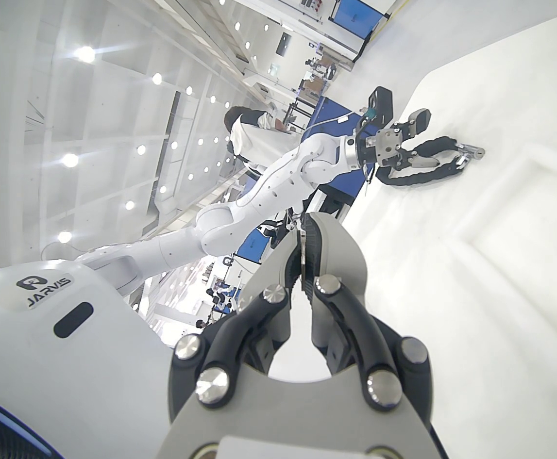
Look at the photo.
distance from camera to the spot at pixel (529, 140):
284 mm
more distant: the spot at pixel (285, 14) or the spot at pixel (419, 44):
the spot at pixel (285, 14)
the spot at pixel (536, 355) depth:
193 mm
